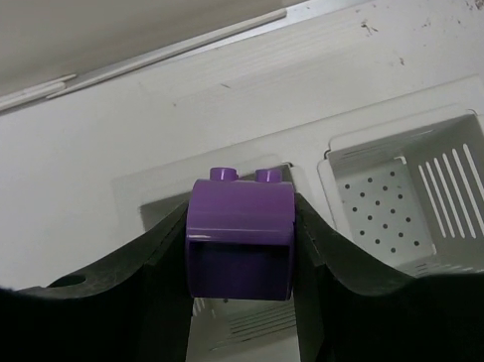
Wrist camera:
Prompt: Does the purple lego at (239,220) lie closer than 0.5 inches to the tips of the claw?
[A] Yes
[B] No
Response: [B]

